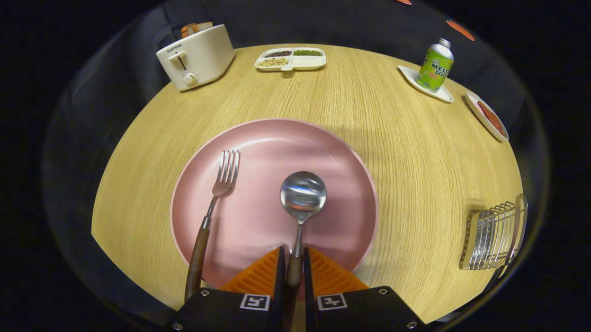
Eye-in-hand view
Question: Give an estimate of the distance between the divided tray at <291, 59> and the spoon at <302, 194>. Report lengths in millimeters. Digits only.
Answer: 361

Question: I'd like the distance from the camera to the divided tray at <291, 59>. Report lengths in millimeters. Digits only.
Answer: 332

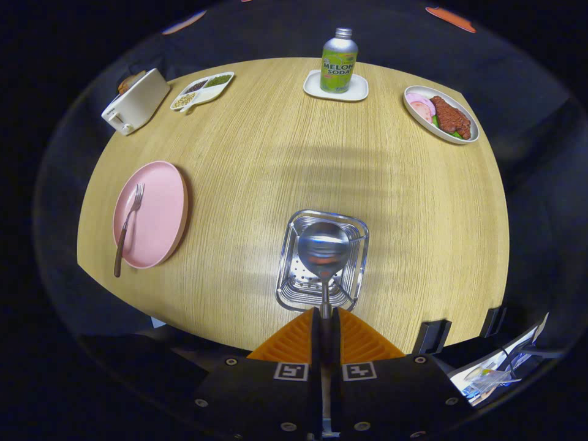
Question: Give an estimate of the distance between the pink plate at <162, 214> and the round wooden table at <272, 153>. Report lengths in millimeters. Digits only.
Answer: 232

Question: I'd like the distance from the camera to the pink plate at <162, 214>. Report lengths in millimeters. Digits only.
Answer: 308

